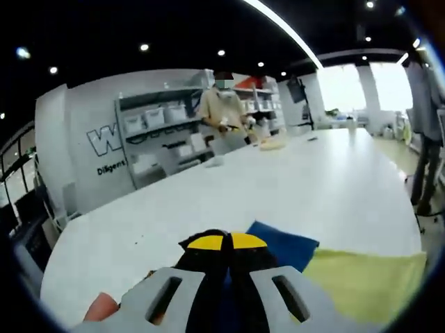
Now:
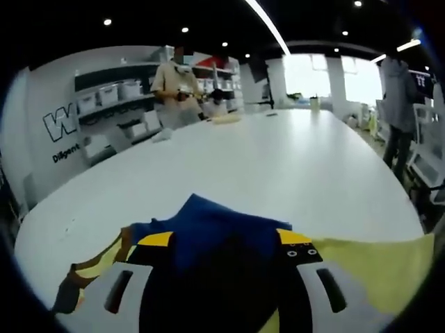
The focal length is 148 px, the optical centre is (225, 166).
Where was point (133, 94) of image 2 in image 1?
[179, 117]
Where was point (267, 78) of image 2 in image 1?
[305, 98]
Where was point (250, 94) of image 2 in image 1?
[291, 115]
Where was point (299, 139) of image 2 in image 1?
[335, 167]
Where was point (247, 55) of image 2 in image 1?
[283, 73]
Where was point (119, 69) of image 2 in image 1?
[163, 93]
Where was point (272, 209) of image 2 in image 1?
[308, 229]
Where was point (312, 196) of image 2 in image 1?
[337, 220]
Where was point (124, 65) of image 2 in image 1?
[167, 89]
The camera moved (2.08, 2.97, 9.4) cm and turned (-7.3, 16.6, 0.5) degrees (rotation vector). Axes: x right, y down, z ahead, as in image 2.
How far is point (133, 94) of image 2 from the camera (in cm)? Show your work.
Same point in image 1: (179, 117)
Lens distortion: too large to triangulate
Depth ≈ 159.2 cm
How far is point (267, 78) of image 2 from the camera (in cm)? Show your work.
Same point in image 1: (305, 98)
Lens distortion: too large to triangulate
Depth ≈ 162.3 cm
